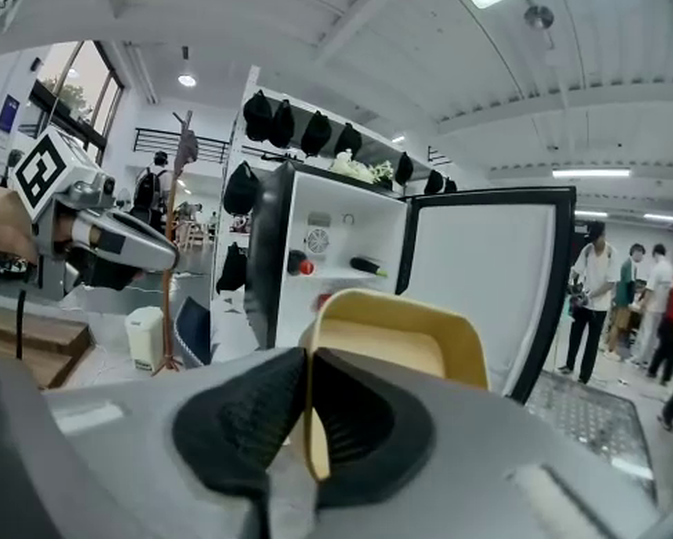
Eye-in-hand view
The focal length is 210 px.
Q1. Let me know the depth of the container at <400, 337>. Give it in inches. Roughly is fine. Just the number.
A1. 7

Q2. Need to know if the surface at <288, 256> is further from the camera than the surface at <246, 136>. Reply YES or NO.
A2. NO

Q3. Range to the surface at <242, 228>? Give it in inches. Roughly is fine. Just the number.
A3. 39

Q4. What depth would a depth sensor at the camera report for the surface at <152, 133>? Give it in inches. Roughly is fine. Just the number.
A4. 149

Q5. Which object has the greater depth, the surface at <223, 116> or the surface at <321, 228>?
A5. surface at <223, 116>

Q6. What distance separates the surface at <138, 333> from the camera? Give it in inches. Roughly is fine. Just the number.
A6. 38

